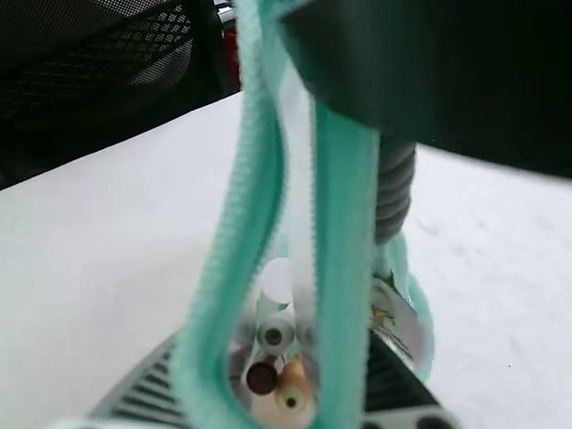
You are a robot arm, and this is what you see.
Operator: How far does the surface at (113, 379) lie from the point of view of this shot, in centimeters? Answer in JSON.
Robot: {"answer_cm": 25.8}
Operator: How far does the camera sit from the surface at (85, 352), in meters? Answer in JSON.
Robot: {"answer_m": 0.272}
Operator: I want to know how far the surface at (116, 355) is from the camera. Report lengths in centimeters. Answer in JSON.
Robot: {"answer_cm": 26.6}
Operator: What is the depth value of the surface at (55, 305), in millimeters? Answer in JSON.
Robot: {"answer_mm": 297}
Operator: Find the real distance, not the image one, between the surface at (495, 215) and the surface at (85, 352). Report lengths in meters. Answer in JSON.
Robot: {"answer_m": 0.285}
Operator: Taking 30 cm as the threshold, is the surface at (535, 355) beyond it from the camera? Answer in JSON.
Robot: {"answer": false}
